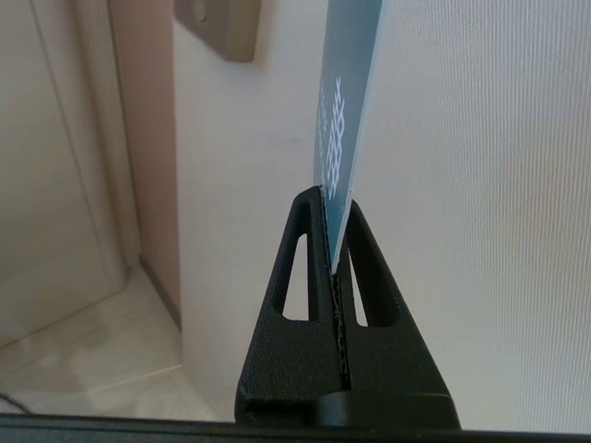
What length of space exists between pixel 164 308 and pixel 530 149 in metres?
0.99

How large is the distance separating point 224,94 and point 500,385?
0.28 meters

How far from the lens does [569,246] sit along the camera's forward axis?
0.17 meters

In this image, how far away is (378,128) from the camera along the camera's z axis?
220 mm

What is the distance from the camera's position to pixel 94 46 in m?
0.65

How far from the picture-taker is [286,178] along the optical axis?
309 mm

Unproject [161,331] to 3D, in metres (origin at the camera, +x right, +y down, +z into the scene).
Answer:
(-0.333, 0.275, 0.978)

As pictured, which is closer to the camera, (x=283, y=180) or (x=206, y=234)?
(x=283, y=180)

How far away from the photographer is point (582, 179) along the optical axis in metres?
0.15

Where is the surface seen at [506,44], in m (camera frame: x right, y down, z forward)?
(0.081, -0.068, 0.155)

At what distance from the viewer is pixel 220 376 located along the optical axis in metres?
0.71

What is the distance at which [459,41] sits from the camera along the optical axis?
168 millimetres

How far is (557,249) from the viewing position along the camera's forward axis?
0.17 m

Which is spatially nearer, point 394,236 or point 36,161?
point 394,236

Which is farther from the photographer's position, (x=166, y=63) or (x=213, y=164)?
(x=166, y=63)

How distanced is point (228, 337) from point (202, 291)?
79 millimetres

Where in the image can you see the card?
(342,122)

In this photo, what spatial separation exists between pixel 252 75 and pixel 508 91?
18.1 cm
